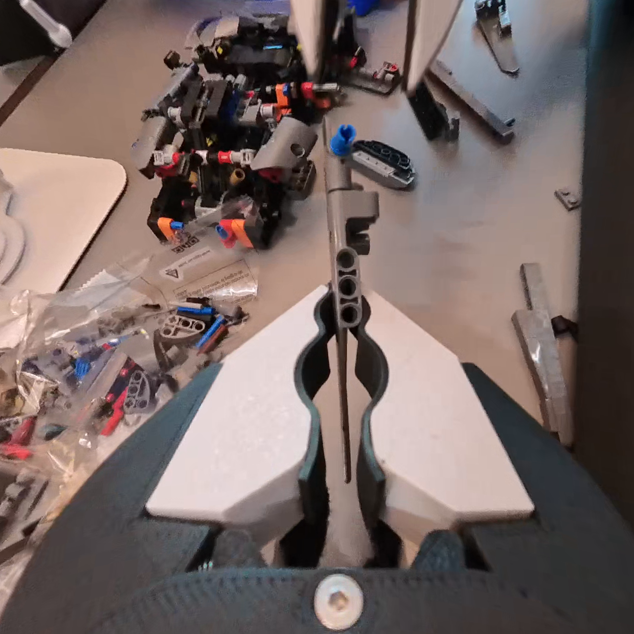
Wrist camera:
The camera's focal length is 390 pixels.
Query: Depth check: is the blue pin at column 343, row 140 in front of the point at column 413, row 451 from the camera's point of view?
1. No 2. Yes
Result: 1. No
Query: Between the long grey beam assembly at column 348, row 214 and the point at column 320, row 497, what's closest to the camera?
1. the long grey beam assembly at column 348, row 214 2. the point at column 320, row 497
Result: 1. the long grey beam assembly at column 348, row 214
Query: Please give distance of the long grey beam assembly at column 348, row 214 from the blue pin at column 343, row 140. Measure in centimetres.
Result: 2.1 centimetres
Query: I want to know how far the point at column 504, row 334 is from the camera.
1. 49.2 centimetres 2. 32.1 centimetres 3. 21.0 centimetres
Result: 3. 21.0 centimetres
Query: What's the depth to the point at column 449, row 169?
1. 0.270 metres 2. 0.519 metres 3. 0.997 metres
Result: 1. 0.270 metres
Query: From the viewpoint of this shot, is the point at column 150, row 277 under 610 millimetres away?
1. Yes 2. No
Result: 1. Yes
